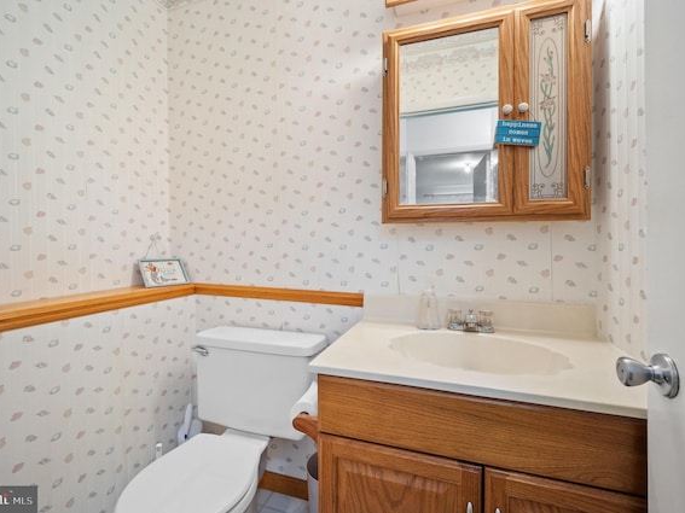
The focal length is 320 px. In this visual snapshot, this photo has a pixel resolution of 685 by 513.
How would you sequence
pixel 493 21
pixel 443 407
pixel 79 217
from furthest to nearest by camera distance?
pixel 79 217 > pixel 493 21 > pixel 443 407

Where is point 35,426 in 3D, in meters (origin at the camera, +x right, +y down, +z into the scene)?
(-1.00, 0.56, 1.05)

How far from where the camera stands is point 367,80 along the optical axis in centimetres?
133

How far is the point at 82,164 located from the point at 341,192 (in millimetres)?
1059

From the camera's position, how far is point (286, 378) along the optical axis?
4.21ft

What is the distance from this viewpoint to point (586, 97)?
0.98 meters

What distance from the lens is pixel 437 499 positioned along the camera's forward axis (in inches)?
30.0

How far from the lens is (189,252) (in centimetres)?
169

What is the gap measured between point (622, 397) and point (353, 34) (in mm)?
1485

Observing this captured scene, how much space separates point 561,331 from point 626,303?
0.24m

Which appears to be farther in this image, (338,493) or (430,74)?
(430,74)

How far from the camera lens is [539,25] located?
40.6 inches

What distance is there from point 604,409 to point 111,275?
1.74m

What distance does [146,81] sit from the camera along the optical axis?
5.22 ft

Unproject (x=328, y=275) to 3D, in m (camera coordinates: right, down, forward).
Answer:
(-0.06, 0.08, 1.42)

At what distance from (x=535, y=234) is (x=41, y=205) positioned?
1780 mm

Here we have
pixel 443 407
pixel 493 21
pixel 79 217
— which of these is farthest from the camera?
pixel 79 217

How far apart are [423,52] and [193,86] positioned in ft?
3.79

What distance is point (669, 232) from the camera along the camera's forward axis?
516 mm

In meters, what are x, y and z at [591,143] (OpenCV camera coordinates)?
(0.76, -0.35, 1.00)

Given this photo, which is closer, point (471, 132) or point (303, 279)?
point (471, 132)

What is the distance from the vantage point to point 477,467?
2.41ft

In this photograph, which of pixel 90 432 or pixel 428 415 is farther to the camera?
pixel 90 432
